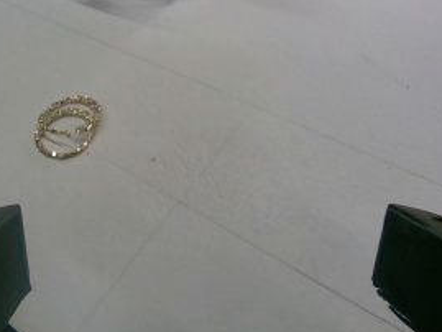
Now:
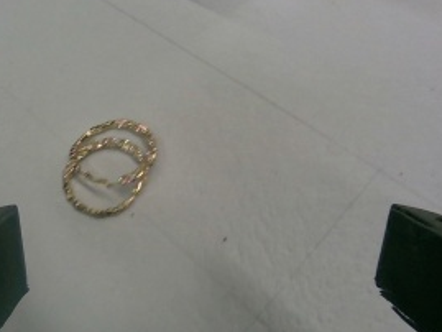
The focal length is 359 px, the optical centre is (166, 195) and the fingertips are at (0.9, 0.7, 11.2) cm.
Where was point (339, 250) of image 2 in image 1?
[230, 155]
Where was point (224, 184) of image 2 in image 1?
[150, 127]
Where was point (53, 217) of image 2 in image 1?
[30, 164]
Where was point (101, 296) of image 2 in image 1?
[69, 206]
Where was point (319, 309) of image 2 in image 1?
[219, 190]
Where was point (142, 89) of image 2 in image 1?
[87, 76]
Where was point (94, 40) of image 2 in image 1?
[48, 48]
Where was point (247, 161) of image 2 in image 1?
[165, 111]
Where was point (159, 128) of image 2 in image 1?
[102, 99]
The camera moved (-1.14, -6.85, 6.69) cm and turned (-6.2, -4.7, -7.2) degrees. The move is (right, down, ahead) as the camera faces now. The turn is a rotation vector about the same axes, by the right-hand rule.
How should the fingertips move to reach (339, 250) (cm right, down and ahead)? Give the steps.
Match in image 1: (230, 155)
Lens distortion: small
Without the rotation = (230, 155) rotated by (6.2, 4.7, 7.2) degrees = (269, 125)
Parallax in y = 125 - 250 = -125 px
Pixels from centre = 125 - 195 = -70 px
Depth = (focal length * move down - pixels from centre * move ahead) / parallax = (359 * (-6.85) - (-70) * 6.69) / (-125) = (-2459.15 - (-468.3)) / (-125) = -1990.85 / (-125) = 15.9 cm
Right of the camera = (x - centre x) * depth / focal length = (339 - 166) * 15.9 / 359 = 7.7 cm
Down from the camera = (y - centre y) * depth / focal length = (250 - 195) * 15.9 / 359 = 2.4 cm
Offset = (right, down, depth) - fingertips = (7.7, 2.4, 15.9) - (0.9, 0.7, 11.2) = (6.8, 1.7, 4.7) cm
Between the fingers? no
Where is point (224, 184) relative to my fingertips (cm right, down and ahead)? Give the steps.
Match in image 1: (150, 127)
Lens distortion: small
Without the rotation = (150, 127) rotated by (6.2, 4.7, 7.2) degrees = (191, 86)
Parallax in y = 86 - 184 = -98 px
Pixels from centre = 86 - 195 = -109 px
Depth = (focal length * move down - pixels from centre * move ahead) / parallax = (359 * (-6.85) - (-109) * 6.69) / (-98) = (-2459.15 - (-729.21)) / (-98) = -1729.94 / (-98) = 17.7 cm
Right of the camera = (x - centre x) * depth / focal length = (224 - 166) * 17.7 / 359 = 2.9 cm
Down from the camera = (y - centre y) * depth / focal length = (184 - 195) * 17.7 / 359 = -0.5 cm
Offset = (right, down, depth) - fingertips = (2.9, -0.5, 17.7) - (0.9, 0.7, 11.2) = (2.0, -1.2, 6.5) cm
Between the fingers? no
